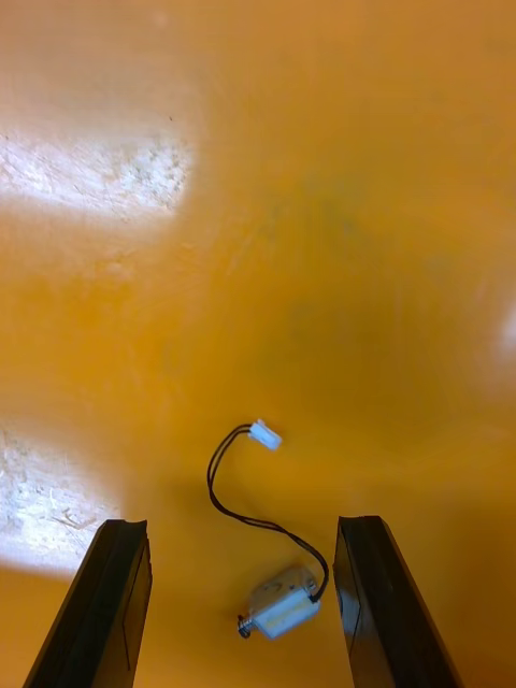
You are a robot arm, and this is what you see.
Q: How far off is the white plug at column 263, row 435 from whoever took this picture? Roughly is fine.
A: 0.12 m.
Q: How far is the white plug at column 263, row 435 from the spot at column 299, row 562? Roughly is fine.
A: 0.05 m.
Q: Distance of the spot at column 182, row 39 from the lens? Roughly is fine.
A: 0.10 m.
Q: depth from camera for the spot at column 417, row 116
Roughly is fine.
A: 0.11 m.
